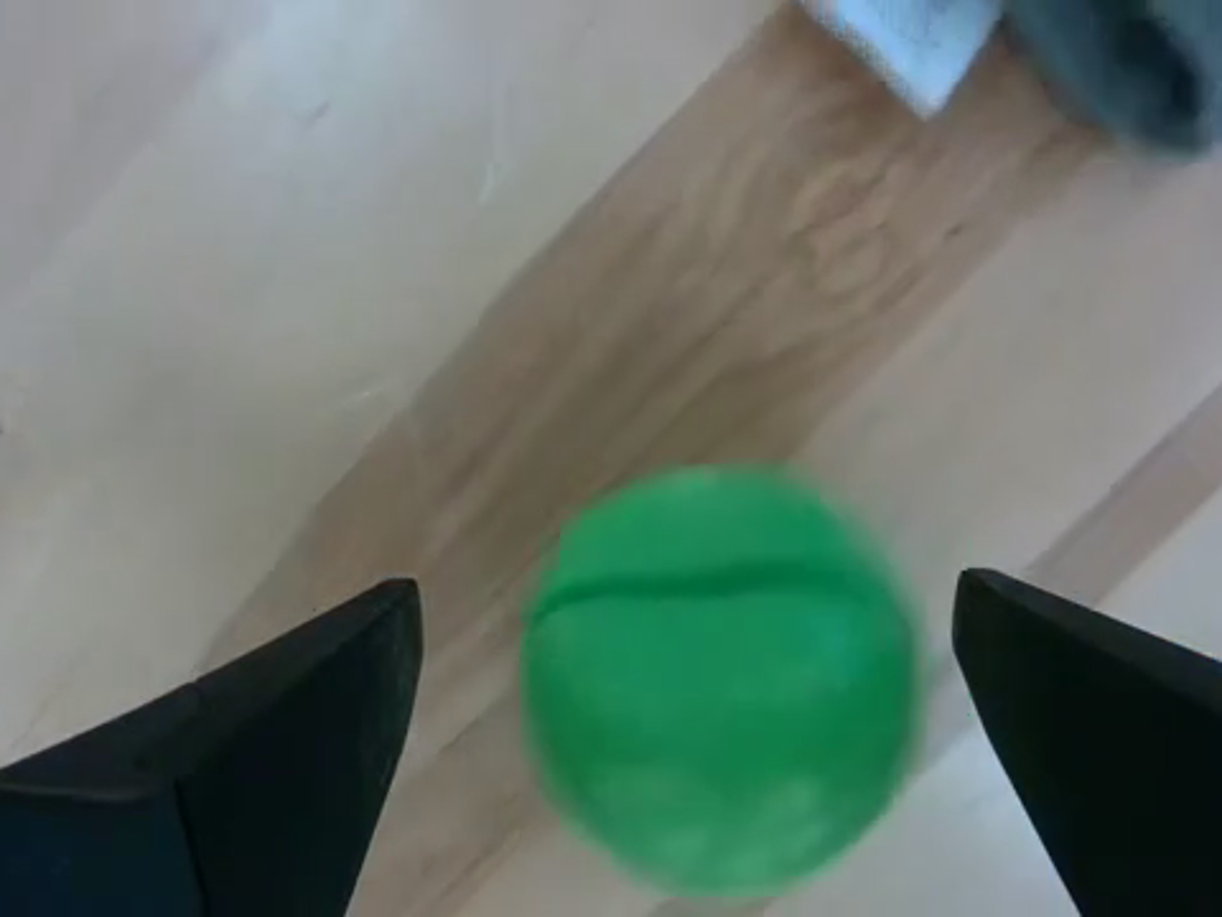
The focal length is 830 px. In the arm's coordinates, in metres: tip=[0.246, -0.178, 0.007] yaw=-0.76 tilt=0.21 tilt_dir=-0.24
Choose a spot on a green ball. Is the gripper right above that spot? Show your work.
Green ball: pixel (721, 638)
Spot straight below the gripper: (685, 611)
Gap right in the picture ≈ -0.003 m
Gap up in the picture ≈ 0.008 m, ignoring height (the point only appears below the landing spot because of the viewpoint)
Picture right, in the arm's axes = (cos(yaw), sin(yaw)) = (cos(-0.76), sin(-0.76)) = (0.725, -0.689)
Picture up, in the arm's axes = (-sin(yaw), cos(yaw)) = (0.689, 0.725)
Move = gap right × picture right + gap up × picture up = -0.003 × (0.725, -0.689) + 0.008 × (0.689, 0.725) = (0.003, 0.008) m
Target = tip + move = (0.246, -0.178) + (0.003, 0.008) = (0.249, -0.170) m
Length of the move = √(0.003² + 0.008²) = 0.009 m
Lined up (within 0.02 m)? 0.009 < 0.02, so yes
